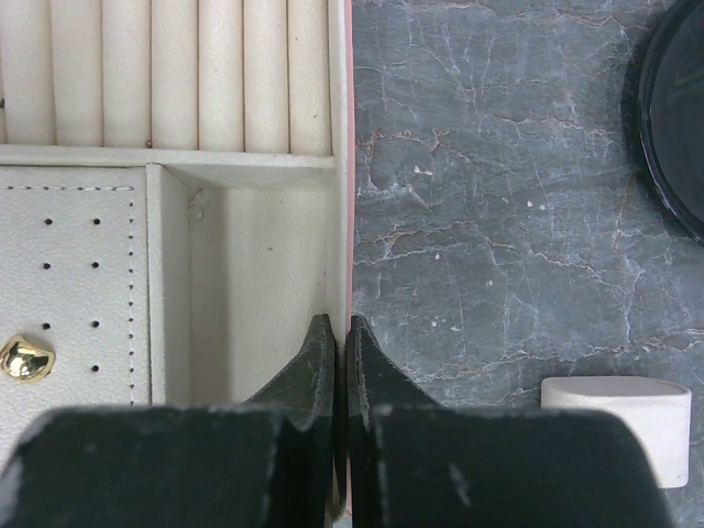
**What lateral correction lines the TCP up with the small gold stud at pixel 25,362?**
0.082 m left.

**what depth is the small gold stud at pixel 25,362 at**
Roughly 0.110 m from the viewpoint.

